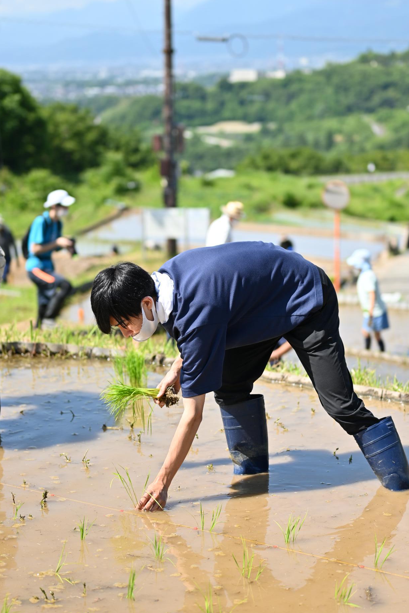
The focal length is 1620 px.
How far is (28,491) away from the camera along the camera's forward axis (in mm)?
8731

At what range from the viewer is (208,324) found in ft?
23.4

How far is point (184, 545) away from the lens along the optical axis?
7.44m

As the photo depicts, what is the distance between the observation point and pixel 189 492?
8698mm

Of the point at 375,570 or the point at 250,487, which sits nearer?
the point at 375,570

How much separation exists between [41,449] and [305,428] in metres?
1.92

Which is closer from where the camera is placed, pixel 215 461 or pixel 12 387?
pixel 215 461

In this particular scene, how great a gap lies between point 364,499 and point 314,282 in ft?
4.42

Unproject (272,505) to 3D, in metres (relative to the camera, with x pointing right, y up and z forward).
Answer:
(0.35, -1.03, 8.35)

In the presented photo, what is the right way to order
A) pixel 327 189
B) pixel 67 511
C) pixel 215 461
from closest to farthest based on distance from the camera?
1. pixel 67 511
2. pixel 215 461
3. pixel 327 189

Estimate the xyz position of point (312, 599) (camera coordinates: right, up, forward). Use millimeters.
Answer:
(434, -1174, 6454)

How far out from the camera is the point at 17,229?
64.5m

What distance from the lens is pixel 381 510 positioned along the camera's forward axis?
8.20 metres

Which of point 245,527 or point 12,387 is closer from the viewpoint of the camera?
point 245,527

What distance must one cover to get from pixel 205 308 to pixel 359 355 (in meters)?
13.3

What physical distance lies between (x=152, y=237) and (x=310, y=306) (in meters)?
36.1

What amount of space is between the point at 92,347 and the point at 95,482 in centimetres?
580

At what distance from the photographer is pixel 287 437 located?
34.7 feet

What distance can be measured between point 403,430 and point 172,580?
428 cm

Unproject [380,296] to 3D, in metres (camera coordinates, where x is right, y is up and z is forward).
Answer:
(2.25, 0.12, 20.67)

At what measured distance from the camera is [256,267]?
756cm

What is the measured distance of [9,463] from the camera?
31.3 ft

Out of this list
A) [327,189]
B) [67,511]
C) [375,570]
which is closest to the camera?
[375,570]
